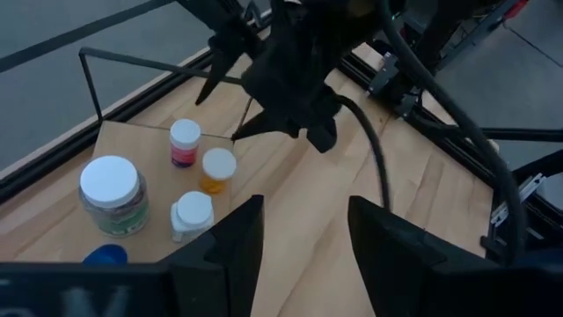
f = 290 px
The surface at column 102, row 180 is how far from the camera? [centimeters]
27.4 cm
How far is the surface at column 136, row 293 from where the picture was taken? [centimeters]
3.5 cm
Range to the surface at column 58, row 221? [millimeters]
380 mm
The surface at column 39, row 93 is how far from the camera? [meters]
1.308 m
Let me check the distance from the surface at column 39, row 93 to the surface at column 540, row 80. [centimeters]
464.2 cm
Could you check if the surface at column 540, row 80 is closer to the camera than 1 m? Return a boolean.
false
